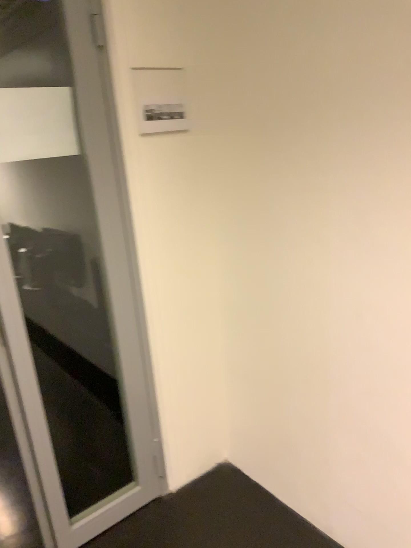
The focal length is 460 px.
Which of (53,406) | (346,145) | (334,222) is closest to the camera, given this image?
(346,145)

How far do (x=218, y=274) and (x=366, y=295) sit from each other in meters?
0.64

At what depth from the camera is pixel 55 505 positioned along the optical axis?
1.67 meters

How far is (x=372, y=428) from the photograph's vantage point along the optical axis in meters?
1.44

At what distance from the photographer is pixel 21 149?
4.70 ft

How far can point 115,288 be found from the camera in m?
1.72

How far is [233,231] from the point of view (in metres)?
1.73

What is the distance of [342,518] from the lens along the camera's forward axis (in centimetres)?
163

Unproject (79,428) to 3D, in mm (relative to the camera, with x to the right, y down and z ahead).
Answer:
(-683, 873, 2496)

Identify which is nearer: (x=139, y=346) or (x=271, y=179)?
(x=271, y=179)

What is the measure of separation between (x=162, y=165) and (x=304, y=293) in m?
0.70

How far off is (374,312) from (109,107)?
1074 millimetres

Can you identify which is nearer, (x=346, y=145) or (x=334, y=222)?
(x=346, y=145)

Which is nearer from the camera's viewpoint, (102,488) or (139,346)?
(139,346)

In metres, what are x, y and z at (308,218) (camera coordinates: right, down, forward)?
(0.32, -0.15, 1.42)

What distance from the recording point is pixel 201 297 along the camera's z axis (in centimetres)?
186

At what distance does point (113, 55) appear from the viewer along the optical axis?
150cm

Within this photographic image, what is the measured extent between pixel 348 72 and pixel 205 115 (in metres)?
0.59

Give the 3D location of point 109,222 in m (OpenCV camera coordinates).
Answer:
(-0.34, -0.16, 1.62)

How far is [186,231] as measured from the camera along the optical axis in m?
1.80

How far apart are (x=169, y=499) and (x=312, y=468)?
2.16 ft

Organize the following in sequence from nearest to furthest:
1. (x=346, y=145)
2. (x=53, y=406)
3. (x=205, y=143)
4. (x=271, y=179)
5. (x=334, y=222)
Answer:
(x=346, y=145) < (x=334, y=222) < (x=271, y=179) < (x=205, y=143) < (x=53, y=406)

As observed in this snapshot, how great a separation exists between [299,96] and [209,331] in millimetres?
989
